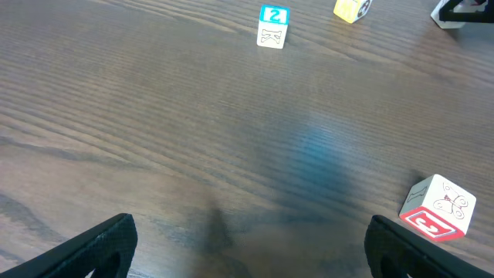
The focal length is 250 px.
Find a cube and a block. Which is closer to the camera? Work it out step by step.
Cube: pixel (349, 15), depth ≈ 30.2 cm
Block: pixel (436, 211), depth ≈ 16.2 cm
Compare the depths: 16.2 < 30.2
Closer: block
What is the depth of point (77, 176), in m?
0.191
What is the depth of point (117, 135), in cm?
21.0
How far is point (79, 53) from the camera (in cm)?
25.5
